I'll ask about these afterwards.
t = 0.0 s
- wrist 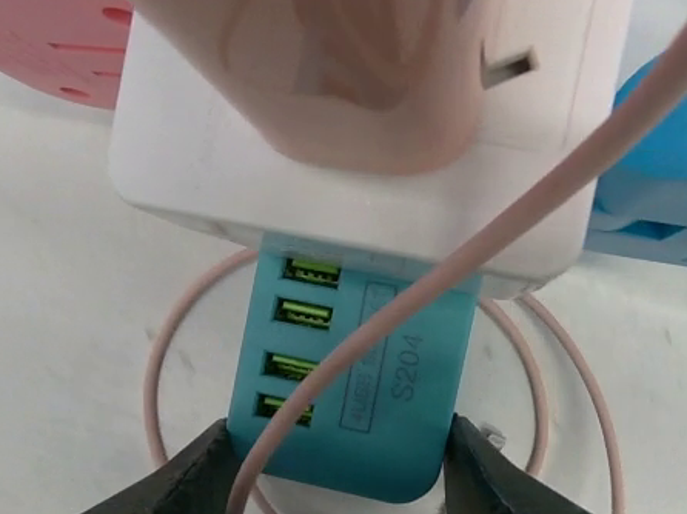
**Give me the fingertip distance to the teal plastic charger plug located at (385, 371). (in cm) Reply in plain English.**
Close to 2.5 centimetres.

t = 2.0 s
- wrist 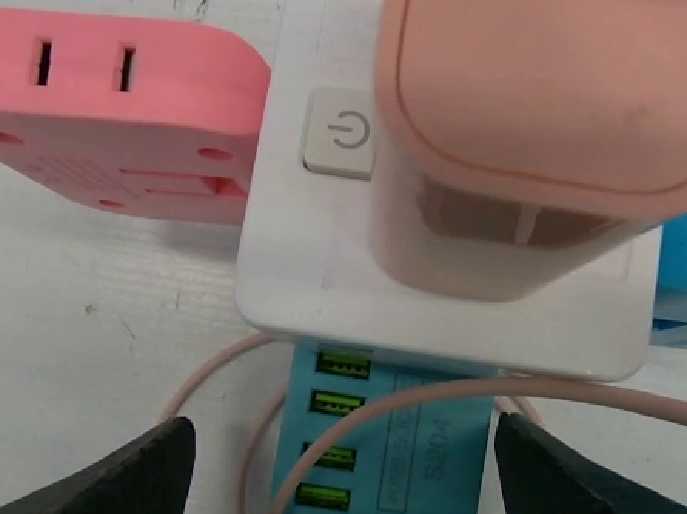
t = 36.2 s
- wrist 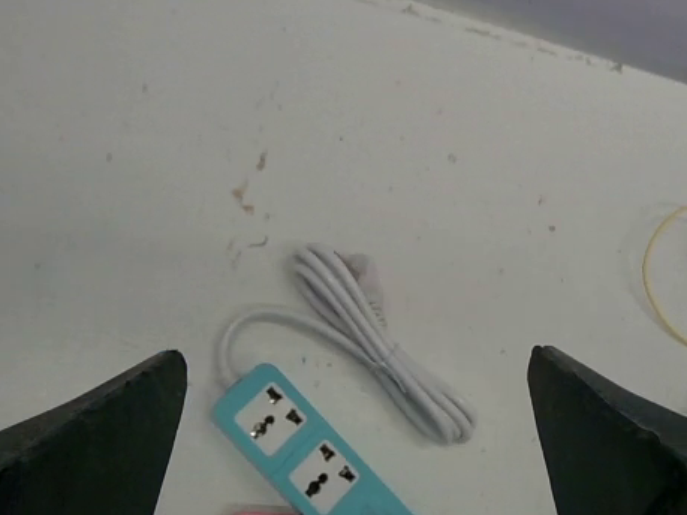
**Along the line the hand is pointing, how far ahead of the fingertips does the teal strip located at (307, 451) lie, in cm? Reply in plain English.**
Approx. 7.3 centimetres.

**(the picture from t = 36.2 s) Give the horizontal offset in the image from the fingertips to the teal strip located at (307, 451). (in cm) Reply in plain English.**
It's 4.4 centimetres to the left.

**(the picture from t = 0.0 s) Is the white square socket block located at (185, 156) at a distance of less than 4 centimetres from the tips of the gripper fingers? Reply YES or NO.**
NO.

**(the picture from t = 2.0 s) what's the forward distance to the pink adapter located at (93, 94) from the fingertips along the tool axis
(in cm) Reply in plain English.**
0.6 centimetres in the pointing direction.

